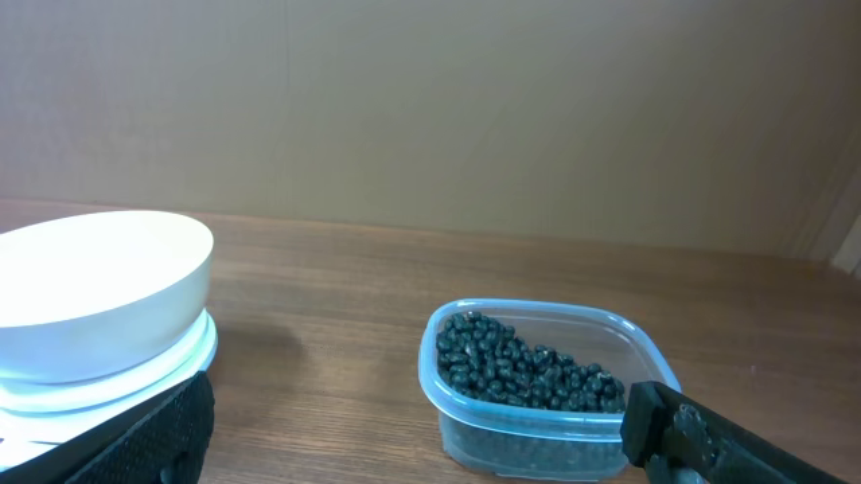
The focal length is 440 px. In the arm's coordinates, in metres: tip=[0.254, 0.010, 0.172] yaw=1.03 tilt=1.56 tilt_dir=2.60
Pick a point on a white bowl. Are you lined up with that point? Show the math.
White bowl: at (105, 270)
Spot straight below the gripper: below the picture
Gap right in the picture ≈ -0.270 m
Gap up in the picture ≈ 0.253 m
Picture right, in the arm's axes = (cos(yaw), sin(yaw)) = (cos(1.03), sin(1.03)) = (0.515, 0.857)
Picture up, in the arm's axes = (-sin(yaw), cos(yaw)) = (-0.857, 0.515)
Move = gap right × picture right + gap up × picture up = -0.270 × (0.515, 0.857) + 0.253 × (-0.857, 0.515) = (-0.356, -0.101) m
New position = tip + move = (0.254, 0.010) + (-0.356, -0.101) = (-0.102, -0.091) m
Length of the move = √((-0.356)² + (-0.101)²) = 0.370 m
Lined up (within 0.02 m)? 0.370 ≥ 0.02, so no
